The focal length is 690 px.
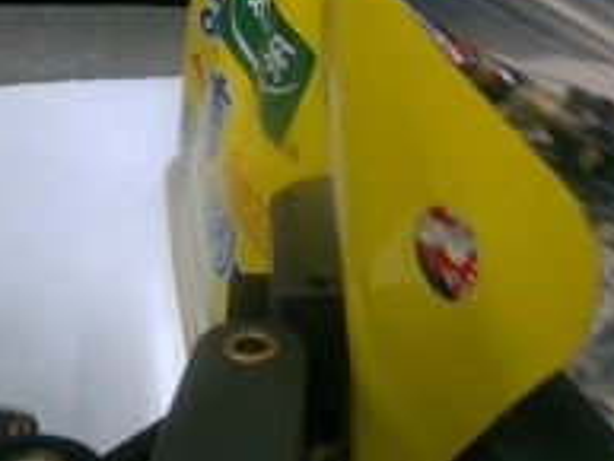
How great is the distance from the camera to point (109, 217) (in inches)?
14.51

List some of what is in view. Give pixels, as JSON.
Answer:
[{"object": "yellow pouch", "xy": [415, 220]}]

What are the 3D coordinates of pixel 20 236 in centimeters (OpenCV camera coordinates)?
(-15.1, 0.3, 35.4)

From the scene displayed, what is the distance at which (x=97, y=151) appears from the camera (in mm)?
398

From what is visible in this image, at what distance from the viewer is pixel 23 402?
300 mm

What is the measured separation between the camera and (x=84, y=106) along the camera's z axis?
0.418 metres

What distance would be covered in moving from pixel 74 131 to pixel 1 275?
4.18 inches

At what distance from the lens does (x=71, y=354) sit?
1.041 feet

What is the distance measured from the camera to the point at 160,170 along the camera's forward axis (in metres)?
0.395

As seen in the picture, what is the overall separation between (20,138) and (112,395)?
0.175 m

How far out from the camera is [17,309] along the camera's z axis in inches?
12.87

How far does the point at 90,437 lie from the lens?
295mm

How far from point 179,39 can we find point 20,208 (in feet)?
3.879

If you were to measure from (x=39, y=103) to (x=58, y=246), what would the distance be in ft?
0.369

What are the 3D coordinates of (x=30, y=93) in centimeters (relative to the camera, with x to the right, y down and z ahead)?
(-17.3, -8.6, 41.9)
